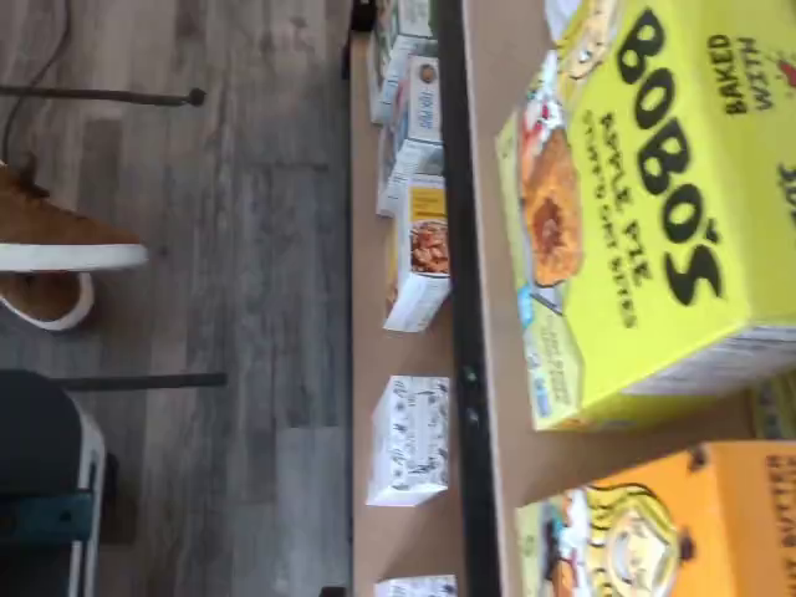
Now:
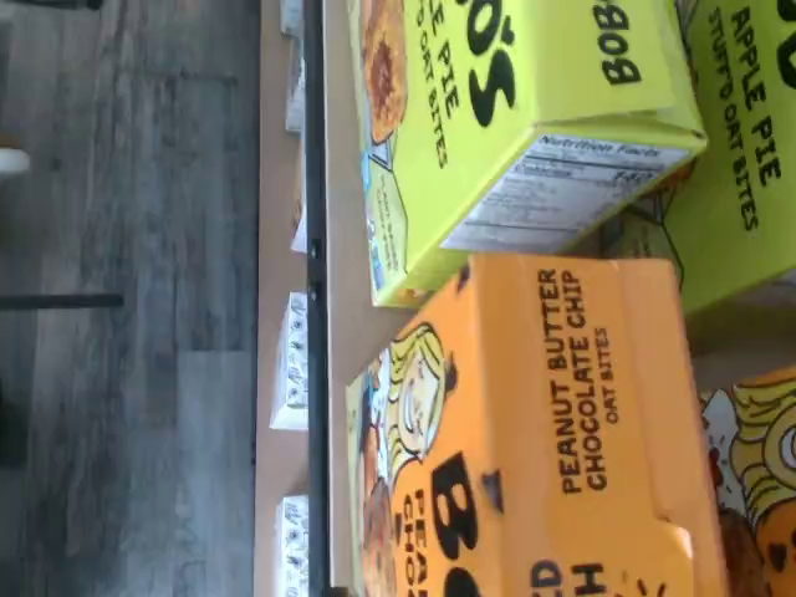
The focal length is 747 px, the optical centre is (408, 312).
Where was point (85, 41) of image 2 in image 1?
[189, 136]
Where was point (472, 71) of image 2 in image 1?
[667, 253]
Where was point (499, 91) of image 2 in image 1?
[702, 279]
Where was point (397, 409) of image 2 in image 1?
[603, 555]
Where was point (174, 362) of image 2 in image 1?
[273, 438]
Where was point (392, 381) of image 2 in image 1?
[593, 525]
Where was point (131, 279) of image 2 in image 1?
[233, 358]
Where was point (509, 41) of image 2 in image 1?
[714, 240]
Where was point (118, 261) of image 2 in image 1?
[221, 342]
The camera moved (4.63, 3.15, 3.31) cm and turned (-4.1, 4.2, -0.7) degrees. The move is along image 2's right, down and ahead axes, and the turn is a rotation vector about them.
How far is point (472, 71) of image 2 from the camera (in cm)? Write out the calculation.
Match in image 1: (667, 253)
Lens distortion: small
With the camera's turn undone = (667, 253) rotated by (4.1, -4.2, 0.7) degrees = (610, 204)
Shift in x = 610 − 472 = 138 px
Pixels from centre = 610 − 408 = 202 px
Depth = (focal length × move right − pixels from centre × move ahead) ÷ shift = (747 × 4.63 − 202 × 3.31) ÷ 138 = (3458.61 − 668.62) ÷ 138 = 2789.99 ÷ 138 = 20.2 cm
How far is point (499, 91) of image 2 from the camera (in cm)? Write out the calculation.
Match in image 1: (702, 279)
Lens distortion: small
With the camera's turn undone = (702, 279) rotated by (4.1, -4.2, 0.7) degrees = (643, 230)
Shift in x = 643 − 499 = 144 px
Pixels from centre = 643 − 408 = 235 px
Depth = (focal length × move right − pixels from centre × move ahead) ÷ shift = (747 × 4.63 − 235 × 3.31) ÷ 144 = (3458.61 − 777.85) ÷ 144 = 2680.76 ÷ 144 = 18.6 cm
